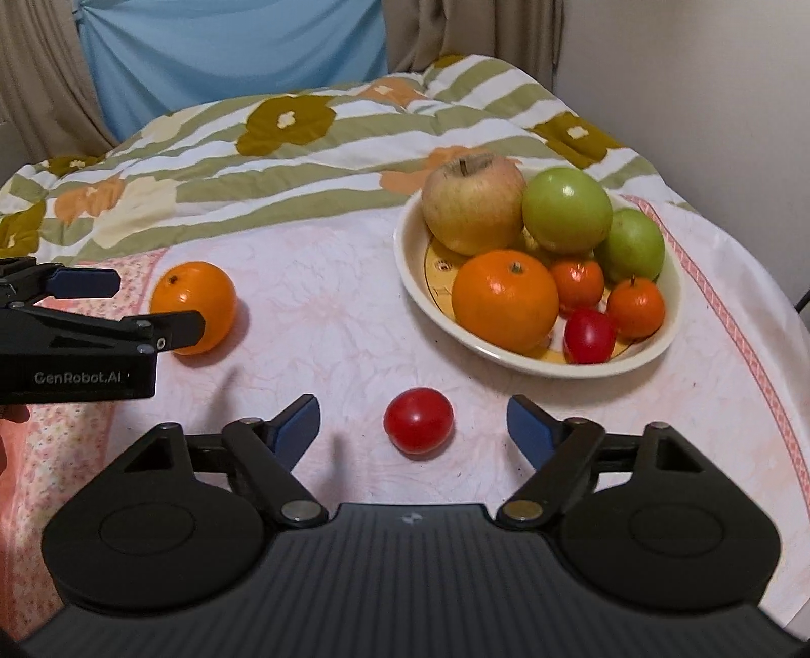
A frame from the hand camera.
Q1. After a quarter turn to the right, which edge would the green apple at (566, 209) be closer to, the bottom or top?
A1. Bottom.

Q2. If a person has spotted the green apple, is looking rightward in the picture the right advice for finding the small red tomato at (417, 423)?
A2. No.

